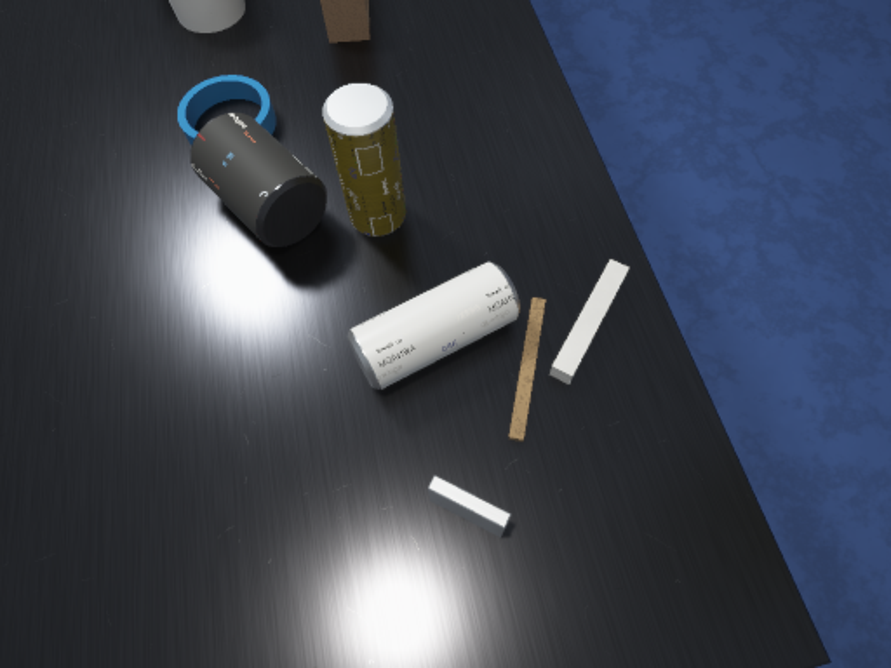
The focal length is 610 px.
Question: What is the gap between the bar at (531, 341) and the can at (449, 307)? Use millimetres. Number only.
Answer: 13

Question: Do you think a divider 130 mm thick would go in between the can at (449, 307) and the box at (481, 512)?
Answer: Nope

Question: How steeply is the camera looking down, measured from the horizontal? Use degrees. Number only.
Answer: 64

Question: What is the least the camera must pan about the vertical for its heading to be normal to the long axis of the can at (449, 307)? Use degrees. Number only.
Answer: 29

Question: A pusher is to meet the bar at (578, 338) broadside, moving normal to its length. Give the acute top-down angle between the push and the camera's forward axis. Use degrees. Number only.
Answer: 60

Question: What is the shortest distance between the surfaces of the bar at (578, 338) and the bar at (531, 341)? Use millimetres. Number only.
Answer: 13

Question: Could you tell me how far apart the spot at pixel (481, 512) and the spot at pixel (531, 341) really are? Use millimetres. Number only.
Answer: 157

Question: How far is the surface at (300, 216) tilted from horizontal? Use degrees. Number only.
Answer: 90

